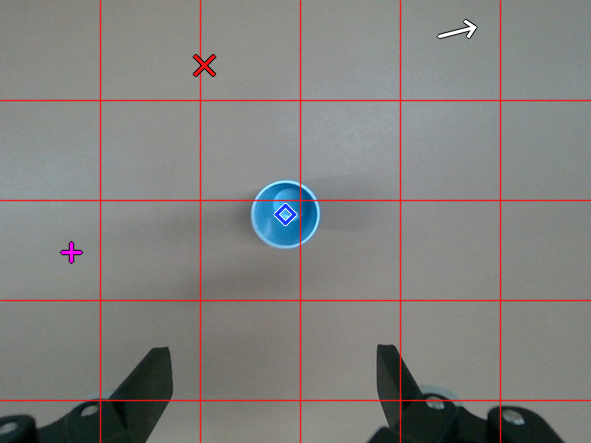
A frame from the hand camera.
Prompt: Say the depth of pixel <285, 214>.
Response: 517 mm

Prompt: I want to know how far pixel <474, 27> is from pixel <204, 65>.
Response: 368 mm

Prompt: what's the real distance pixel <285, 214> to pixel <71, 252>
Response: 334 mm

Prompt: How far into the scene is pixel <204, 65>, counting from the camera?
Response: 492 mm

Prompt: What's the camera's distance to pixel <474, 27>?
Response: 472 mm

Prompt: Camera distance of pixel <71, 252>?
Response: 541 mm

